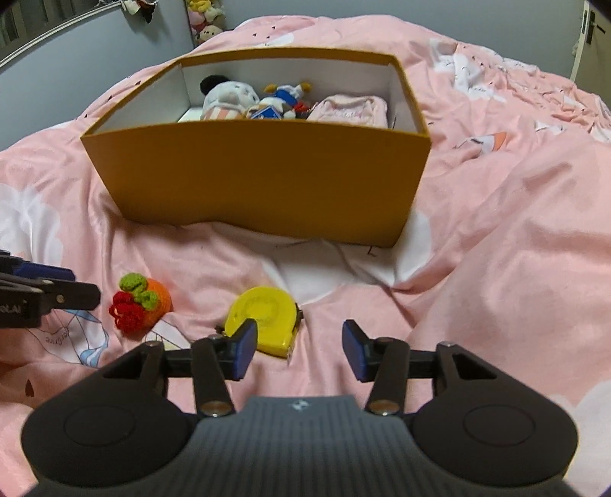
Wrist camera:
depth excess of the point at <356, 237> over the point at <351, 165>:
6.2cm
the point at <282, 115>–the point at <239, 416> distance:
30.1cm
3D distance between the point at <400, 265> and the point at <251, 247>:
12.7cm
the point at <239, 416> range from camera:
5.2cm
